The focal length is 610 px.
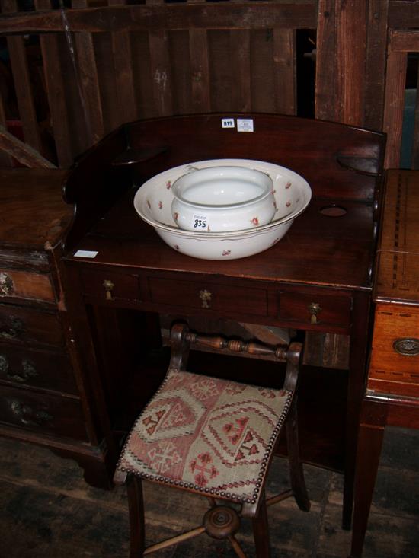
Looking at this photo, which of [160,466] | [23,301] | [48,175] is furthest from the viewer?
[48,175]

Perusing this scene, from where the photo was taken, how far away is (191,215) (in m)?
1.53

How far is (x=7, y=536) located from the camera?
79.3 inches

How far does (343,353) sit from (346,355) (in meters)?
0.01

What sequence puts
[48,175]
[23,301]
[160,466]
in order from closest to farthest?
[160,466]
[23,301]
[48,175]

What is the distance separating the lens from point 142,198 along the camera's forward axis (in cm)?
170

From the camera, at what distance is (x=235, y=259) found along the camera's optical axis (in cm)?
156

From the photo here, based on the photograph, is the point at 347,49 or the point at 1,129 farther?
the point at 1,129

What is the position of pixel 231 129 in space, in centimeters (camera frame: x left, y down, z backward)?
(-7, -46, -188)

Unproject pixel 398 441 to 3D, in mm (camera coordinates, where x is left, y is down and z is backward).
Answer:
(-688, 592, -2240)

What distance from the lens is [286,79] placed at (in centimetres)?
194

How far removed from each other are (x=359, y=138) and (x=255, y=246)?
0.49 metres

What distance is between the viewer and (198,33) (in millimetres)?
1949

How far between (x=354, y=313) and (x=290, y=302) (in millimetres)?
156

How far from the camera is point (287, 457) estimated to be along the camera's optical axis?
1893 millimetres

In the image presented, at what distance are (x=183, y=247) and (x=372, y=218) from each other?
0.54 metres

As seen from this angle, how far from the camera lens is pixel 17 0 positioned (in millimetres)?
2148

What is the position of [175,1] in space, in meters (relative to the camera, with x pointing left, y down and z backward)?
(0.12, -0.95, -2.09)

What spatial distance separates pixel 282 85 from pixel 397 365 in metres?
1.01

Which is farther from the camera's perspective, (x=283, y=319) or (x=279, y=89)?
(x=279, y=89)

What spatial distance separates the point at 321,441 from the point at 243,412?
18.1 inches

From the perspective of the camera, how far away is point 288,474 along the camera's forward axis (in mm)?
2166

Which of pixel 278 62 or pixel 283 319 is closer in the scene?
pixel 283 319
